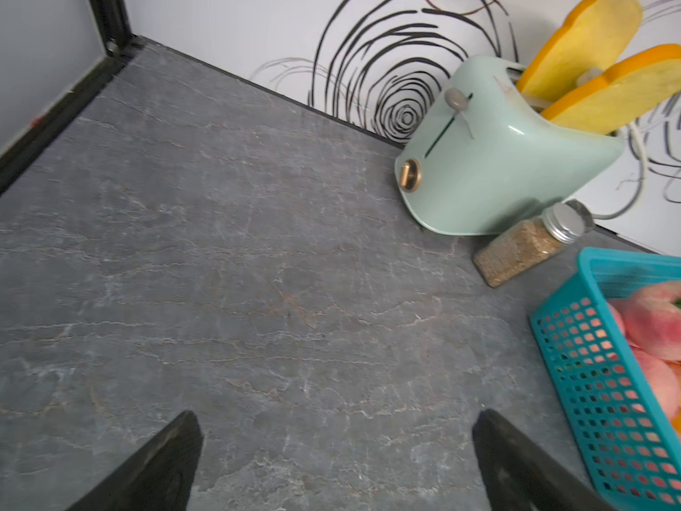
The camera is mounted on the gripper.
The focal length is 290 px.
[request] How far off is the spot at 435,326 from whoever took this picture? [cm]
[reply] 33.5 cm
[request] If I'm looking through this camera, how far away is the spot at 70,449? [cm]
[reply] 19.1 cm
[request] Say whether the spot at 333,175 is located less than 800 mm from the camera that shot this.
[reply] Yes
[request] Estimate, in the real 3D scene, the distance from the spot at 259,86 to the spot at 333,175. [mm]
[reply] 197 mm
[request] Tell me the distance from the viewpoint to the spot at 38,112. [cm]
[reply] 31.6 cm
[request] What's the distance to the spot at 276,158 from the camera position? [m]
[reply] 0.373 m
